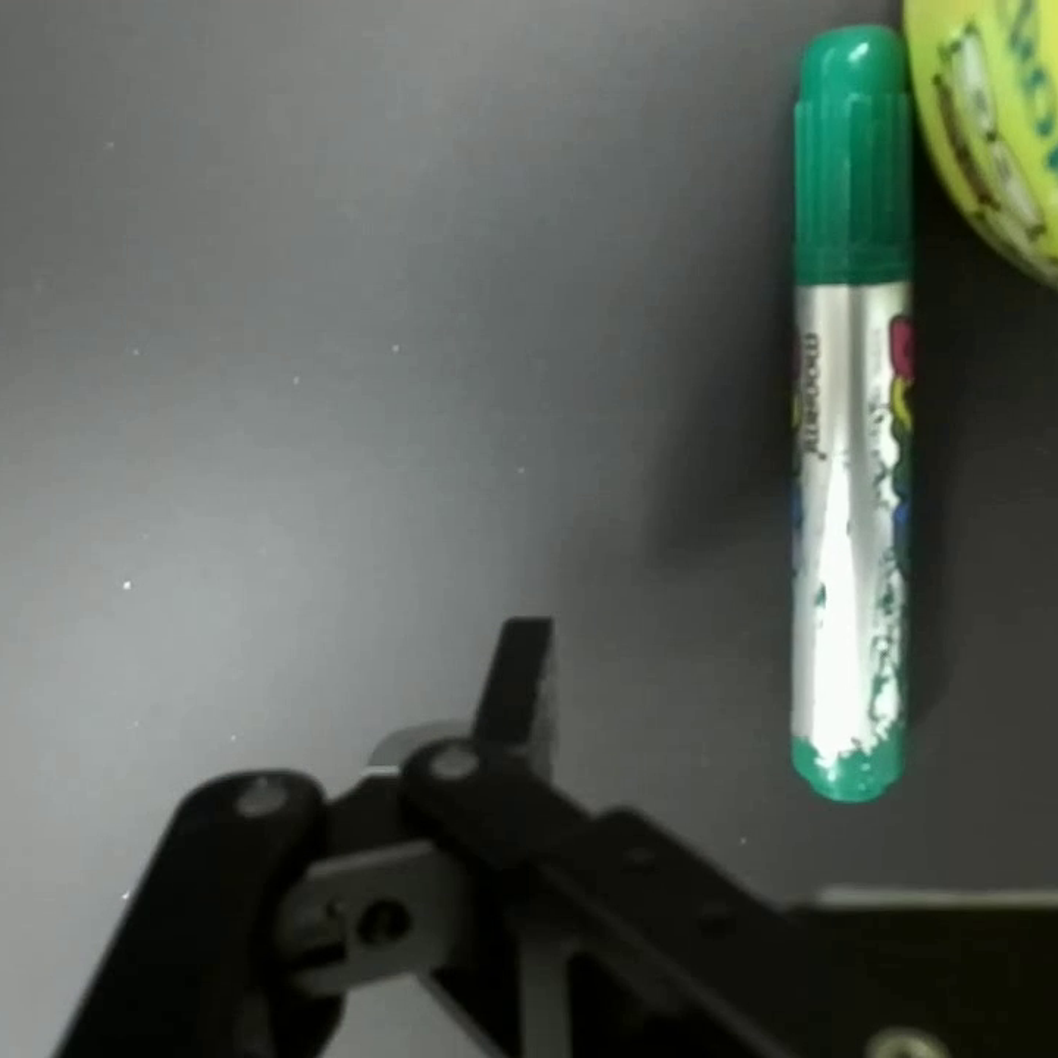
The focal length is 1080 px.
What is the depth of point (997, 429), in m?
0.18
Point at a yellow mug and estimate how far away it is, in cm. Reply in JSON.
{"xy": [1055, 191], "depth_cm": 9.6}
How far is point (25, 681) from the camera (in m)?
0.21
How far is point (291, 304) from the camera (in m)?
0.18
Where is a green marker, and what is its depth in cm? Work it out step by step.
Location: (848, 441)
Edges: (792, 414), (911, 414)
Size in pixels = 911 − 792 = 119 px
Physical size ≈ 1.8 cm
Distance from the camera = focal length × physical size / size in pixels = 1080 × 1.8 / 119 = 16.3 cm
